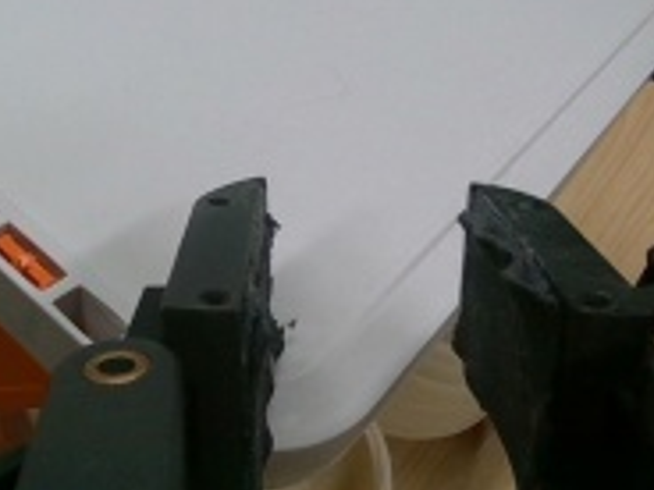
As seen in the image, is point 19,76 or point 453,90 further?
point 453,90

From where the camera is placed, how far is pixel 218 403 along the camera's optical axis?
7.4 cm

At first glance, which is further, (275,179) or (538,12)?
(538,12)

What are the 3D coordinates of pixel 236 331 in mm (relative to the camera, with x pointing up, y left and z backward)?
(-8, 9, -72)

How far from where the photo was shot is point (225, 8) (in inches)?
6.27

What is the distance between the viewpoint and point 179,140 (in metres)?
0.130

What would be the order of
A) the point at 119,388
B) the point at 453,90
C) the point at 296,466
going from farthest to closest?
the point at 453,90 > the point at 296,466 > the point at 119,388

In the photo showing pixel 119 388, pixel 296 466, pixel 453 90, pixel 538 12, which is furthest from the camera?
pixel 538 12

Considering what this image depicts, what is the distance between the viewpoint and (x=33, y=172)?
0.115 meters

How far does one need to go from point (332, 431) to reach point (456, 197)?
58 millimetres

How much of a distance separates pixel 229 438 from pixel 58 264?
0.135ft

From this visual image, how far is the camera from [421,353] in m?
0.115

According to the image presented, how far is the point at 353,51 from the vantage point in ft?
0.533

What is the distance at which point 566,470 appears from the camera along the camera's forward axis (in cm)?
7.9

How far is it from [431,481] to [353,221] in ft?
0.636

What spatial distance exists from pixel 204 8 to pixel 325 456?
9.9 centimetres

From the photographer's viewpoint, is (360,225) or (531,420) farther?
(360,225)

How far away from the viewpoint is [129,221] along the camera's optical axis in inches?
4.51

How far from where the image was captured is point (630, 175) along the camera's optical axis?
46.7cm

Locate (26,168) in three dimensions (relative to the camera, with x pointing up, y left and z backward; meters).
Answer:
(0.012, 0.046, -0.115)

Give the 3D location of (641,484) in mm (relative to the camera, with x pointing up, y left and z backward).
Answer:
(-23, -30, -74)

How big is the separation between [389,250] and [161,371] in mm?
64
